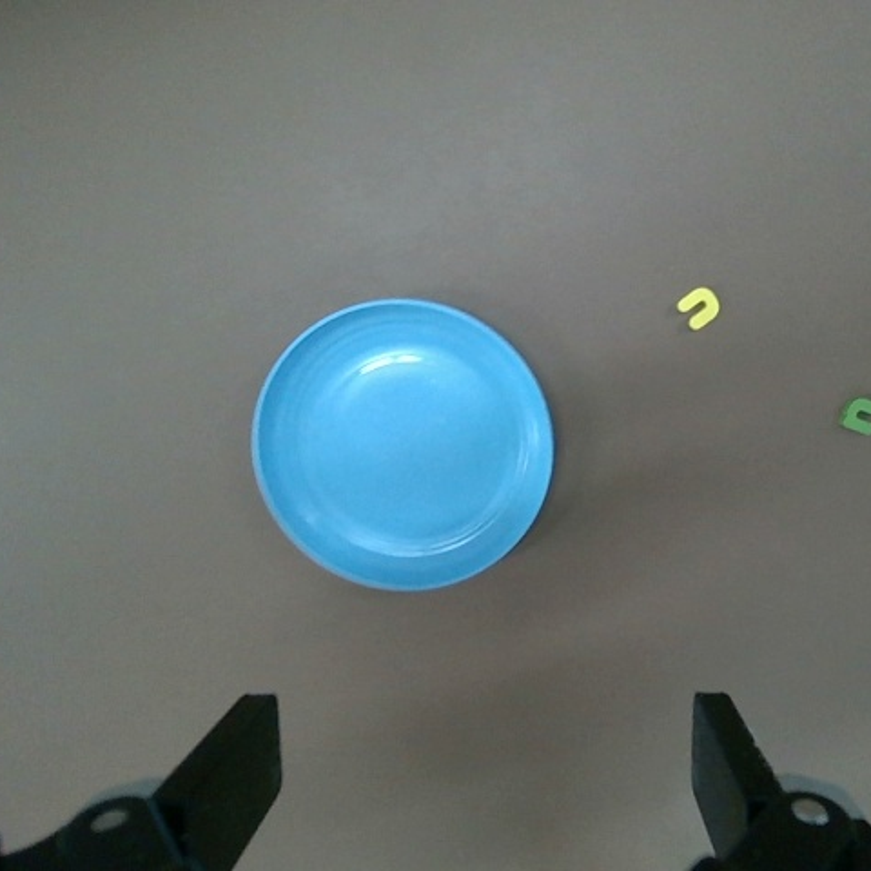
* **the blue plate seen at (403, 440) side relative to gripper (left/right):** Left.
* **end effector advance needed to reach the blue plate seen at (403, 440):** 32 centimeters.
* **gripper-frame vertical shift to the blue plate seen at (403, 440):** 4 centimeters up.
